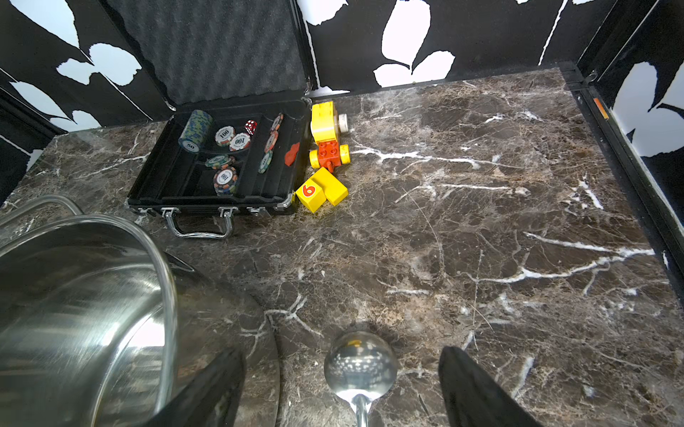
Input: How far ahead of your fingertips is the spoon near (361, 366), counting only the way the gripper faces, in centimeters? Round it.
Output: 8 centimeters.
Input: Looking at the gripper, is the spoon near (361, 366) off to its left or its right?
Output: Right.
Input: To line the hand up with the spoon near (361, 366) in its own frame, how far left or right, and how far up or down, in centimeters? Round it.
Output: Right 2 centimeters, then down 13 centimeters.
